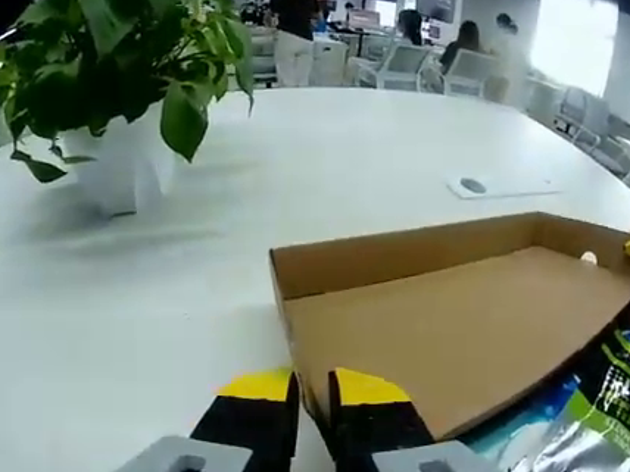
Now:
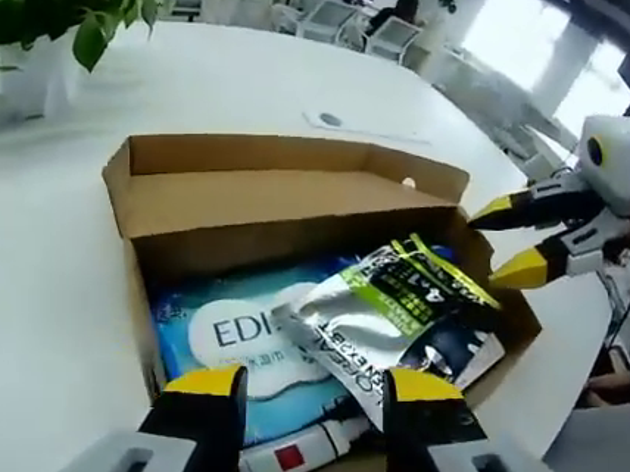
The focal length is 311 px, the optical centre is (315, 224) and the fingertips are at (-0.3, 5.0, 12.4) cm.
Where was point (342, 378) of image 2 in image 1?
out of view
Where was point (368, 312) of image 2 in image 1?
[597, 443]
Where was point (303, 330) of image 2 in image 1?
out of view
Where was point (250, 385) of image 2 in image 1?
out of view
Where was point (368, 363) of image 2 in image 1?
out of view
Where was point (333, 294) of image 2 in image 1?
[564, 434]
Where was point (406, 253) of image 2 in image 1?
[615, 356]
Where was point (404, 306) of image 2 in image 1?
[624, 423]
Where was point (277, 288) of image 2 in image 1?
[507, 440]
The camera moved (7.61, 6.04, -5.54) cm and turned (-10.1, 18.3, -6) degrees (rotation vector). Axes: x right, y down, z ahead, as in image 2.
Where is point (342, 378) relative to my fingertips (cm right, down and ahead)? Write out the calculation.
Same point in image 1: out of view, so can't triangulate
Depth ≈ 16.2 cm
Right of the camera ≈ 1.5 cm
Down from the camera ≈ 8.8 cm
Offset = (right, down, depth) - fingertips = (1.5, 8.8, 16.2) - (-0.3, 5.0, 12.4) = (1.8, 3.8, 3.8) cm
Would the fingertips close on that exact spot? no
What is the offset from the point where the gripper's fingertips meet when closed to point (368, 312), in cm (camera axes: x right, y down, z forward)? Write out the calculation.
Same point in image 1: (597, 443)
Lens distortion: too large to triangulate
Depth ≈ 20.7 cm
Right of the camera ≈ 3.6 cm
Down from the camera ≈ 6.1 cm
Offset = (right, down, depth) - fingertips = (3.6, 6.1, 20.7) - (-0.3, 5.0, 12.4) = (3.9, 1.1, 8.3) cm
Would the fingertips close on that exact spot? no
